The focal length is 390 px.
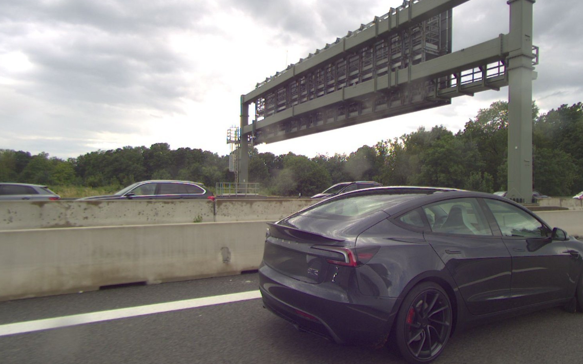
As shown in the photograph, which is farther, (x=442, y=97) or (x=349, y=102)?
(x=349, y=102)

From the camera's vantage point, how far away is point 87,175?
6283 centimetres

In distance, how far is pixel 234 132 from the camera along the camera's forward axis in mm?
37398

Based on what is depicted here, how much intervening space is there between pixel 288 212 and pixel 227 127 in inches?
1427

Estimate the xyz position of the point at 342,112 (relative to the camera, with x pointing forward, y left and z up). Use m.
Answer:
(26.76, -3.52, 4.59)

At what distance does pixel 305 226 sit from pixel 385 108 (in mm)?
19653

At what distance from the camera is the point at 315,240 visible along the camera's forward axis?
2870mm

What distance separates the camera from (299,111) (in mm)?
28054

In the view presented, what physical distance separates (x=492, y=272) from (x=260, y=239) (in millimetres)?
2244

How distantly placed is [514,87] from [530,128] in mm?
1571

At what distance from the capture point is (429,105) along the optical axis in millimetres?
20245

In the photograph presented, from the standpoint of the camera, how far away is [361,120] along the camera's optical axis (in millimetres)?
24842

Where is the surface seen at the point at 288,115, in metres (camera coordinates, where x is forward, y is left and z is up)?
(29.07, 0.20, 4.77)

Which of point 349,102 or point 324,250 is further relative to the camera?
point 349,102

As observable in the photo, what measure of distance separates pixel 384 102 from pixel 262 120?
12.7 metres

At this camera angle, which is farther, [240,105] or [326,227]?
[240,105]

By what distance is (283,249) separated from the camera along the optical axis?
3.65 m

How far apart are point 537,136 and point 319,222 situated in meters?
13.8

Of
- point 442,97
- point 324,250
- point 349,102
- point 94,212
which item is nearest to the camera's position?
point 324,250

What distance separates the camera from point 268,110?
113 ft

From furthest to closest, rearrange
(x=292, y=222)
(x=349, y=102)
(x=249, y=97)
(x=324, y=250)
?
(x=249, y=97), (x=349, y=102), (x=292, y=222), (x=324, y=250)

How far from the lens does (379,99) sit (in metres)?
23.6

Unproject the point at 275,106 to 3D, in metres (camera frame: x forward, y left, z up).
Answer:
(33.24, 1.31, 6.27)
